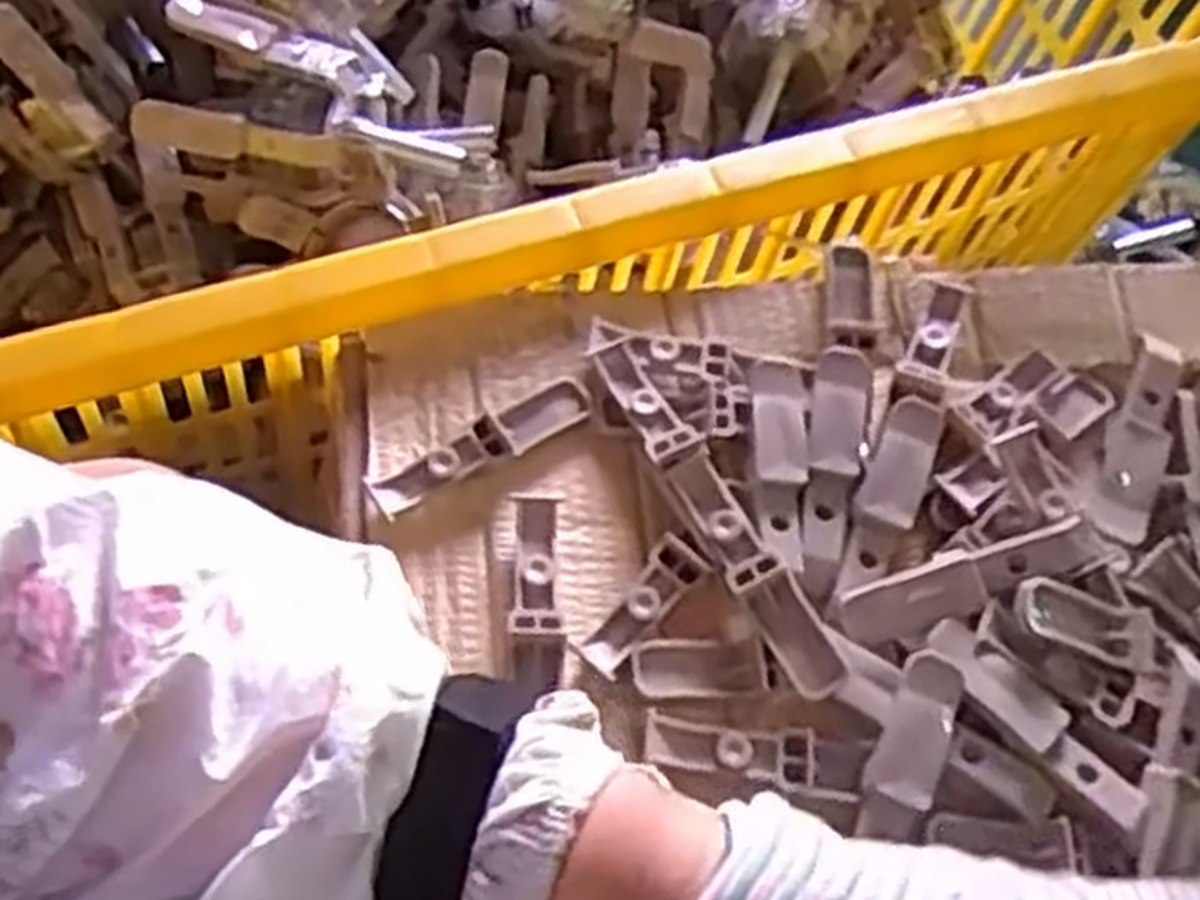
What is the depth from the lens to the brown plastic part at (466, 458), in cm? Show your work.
Edge pixels: (368, 499), (587, 393)
Actual span across the view: about 9.5 cm
Span in the image = sqrt((587 - 368)^2 + (499 - 393)^2) = 243 px
Focal length: about 1310 px
Depth = focal length * actual span / span in the image = 1310 * 9.5 / 243 = 51.2 cm
